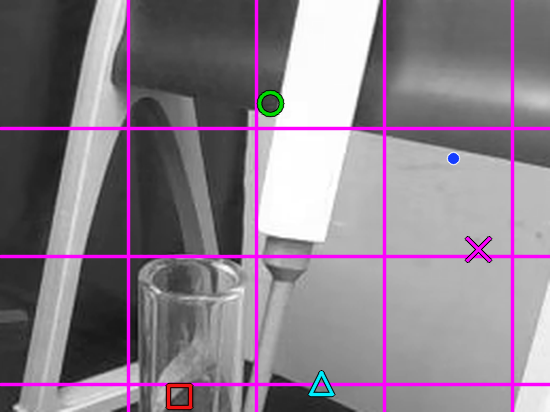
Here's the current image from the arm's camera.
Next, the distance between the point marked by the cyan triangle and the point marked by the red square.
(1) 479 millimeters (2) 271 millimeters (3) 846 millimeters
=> (3) 846 millimeters
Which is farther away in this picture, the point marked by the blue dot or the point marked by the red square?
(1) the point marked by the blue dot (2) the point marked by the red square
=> (1) the point marked by the blue dot
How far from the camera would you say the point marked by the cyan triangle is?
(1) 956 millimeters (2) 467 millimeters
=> (1) 956 millimeters
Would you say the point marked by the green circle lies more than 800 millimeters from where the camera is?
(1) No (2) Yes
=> (1) No
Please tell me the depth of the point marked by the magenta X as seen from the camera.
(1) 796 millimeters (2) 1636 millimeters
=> (1) 796 millimeters
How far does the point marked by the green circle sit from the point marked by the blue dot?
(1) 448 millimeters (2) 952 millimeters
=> (1) 448 millimeters
